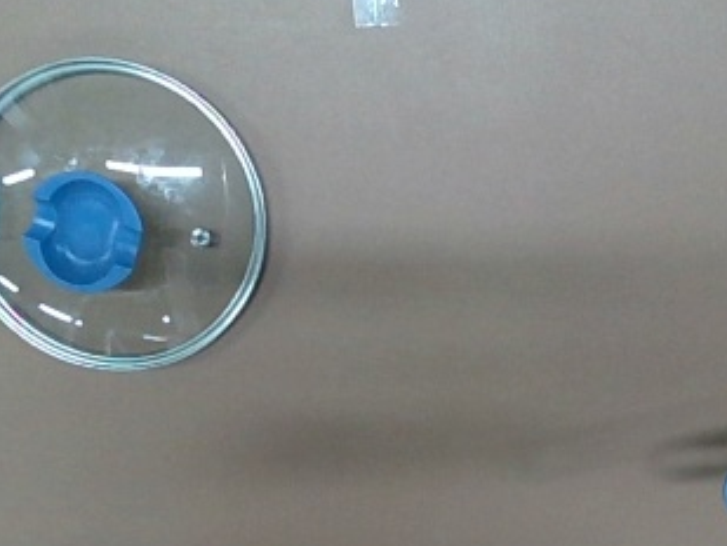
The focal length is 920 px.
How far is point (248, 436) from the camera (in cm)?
54.4
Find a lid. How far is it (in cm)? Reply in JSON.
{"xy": [107, 189], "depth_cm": 44.3}
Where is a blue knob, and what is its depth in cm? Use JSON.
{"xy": [85, 231], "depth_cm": 45.6}
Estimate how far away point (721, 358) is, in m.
0.54
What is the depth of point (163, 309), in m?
0.52
